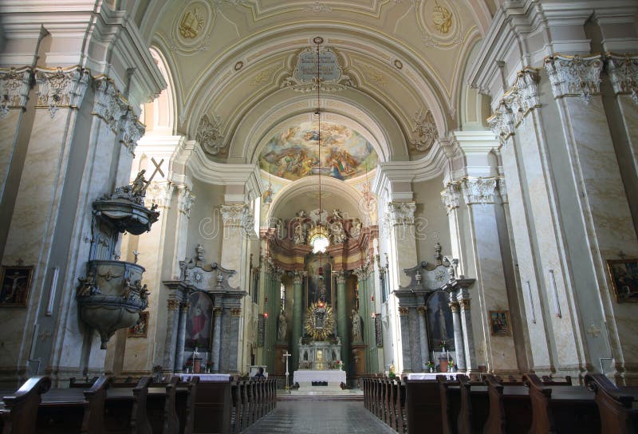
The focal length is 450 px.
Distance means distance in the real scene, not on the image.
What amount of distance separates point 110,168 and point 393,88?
9965 mm

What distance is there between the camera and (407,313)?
42.4 ft

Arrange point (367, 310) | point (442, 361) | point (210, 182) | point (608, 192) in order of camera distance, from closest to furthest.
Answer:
point (608, 192)
point (442, 361)
point (210, 182)
point (367, 310)

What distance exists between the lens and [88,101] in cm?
712

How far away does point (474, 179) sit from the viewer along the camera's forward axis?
1148cm

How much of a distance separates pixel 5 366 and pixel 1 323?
0.57m

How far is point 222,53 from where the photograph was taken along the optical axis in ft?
42.4

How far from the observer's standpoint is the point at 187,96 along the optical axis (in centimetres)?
1276

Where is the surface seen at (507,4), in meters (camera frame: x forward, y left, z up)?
(7.34, -3.06, 3.45)

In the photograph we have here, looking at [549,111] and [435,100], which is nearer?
[549,111]

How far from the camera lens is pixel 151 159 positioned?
12039 millimetres

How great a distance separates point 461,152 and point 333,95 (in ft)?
19.3

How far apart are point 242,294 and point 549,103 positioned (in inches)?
375

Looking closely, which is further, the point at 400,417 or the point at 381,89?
the point at 381,89

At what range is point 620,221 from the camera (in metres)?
5.99

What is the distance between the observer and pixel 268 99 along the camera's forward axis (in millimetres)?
15727

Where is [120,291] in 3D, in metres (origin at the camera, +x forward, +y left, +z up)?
(6.72, 2.95, -1.11)

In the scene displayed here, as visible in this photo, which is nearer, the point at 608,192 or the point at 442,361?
the point at 608,192

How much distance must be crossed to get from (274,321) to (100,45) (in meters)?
17.2

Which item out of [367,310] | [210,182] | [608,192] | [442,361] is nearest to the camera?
[608,192]

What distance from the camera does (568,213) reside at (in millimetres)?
6281

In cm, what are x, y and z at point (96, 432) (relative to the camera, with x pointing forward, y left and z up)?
(325, 160, -155)

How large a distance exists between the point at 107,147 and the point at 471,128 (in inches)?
357
